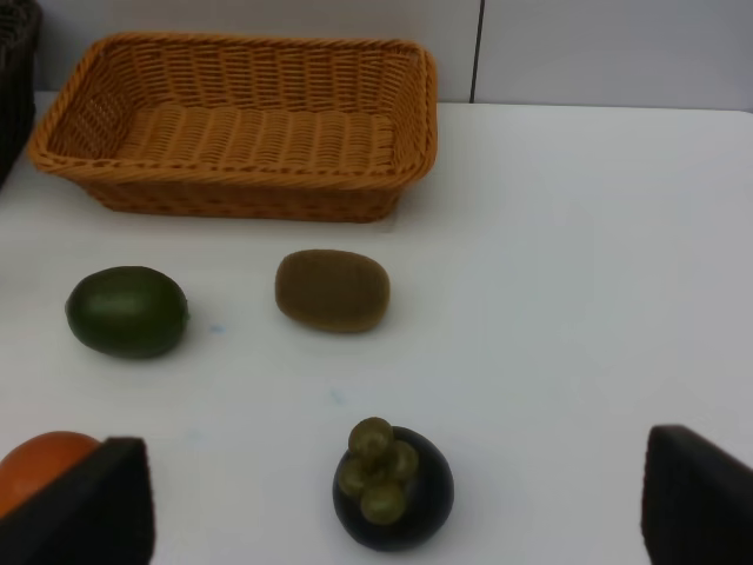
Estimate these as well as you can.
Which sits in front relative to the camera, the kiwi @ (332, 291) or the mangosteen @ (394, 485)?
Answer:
Between the kiwi @ (332, 291) and the mangosteen @ (394, 485), the lens is nearest to the mangosteen.
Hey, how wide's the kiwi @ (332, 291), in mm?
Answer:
The true width of the kiwi @ (332, 291) is 75 millimeters.
